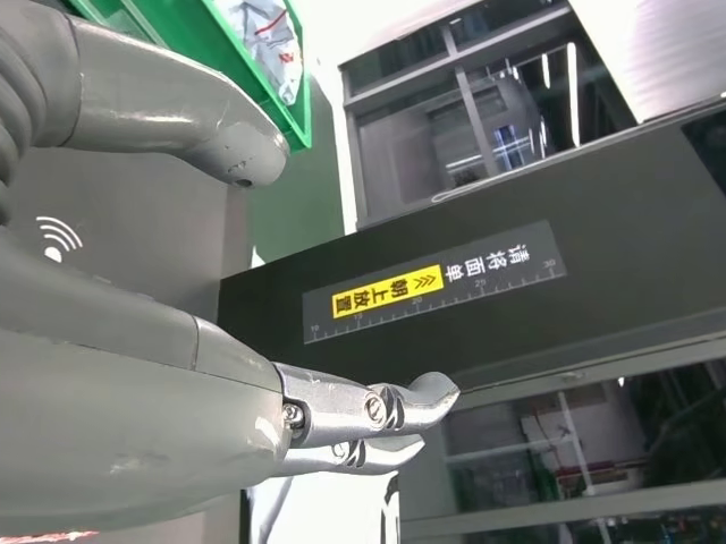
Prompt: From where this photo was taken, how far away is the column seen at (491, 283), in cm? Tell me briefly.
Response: It's about 31.5 cm away.

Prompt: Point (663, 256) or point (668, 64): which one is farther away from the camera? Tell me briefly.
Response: Point (668, 64), I'd say.

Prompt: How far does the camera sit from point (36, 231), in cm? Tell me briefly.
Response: That's 26.3 cm.

